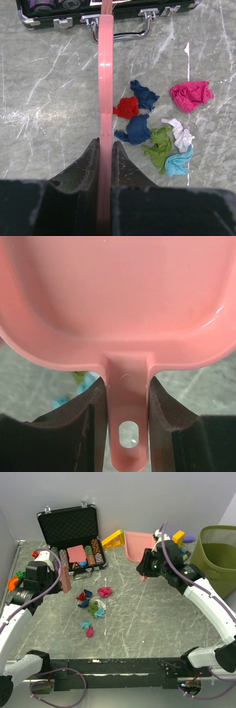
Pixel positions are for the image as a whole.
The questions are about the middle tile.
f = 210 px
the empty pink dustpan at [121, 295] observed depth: 4.8 inches
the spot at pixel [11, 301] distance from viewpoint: 4.6 inches
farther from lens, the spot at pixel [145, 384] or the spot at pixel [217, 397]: The spot at pixel [217, 397]
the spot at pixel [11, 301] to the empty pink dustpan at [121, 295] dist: 2.3 inches
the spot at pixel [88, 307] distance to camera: 5.0 inches
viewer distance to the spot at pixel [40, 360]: 4.5 inches
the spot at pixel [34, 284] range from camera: 4.7 inches
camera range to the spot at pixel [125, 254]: 4.4 inches
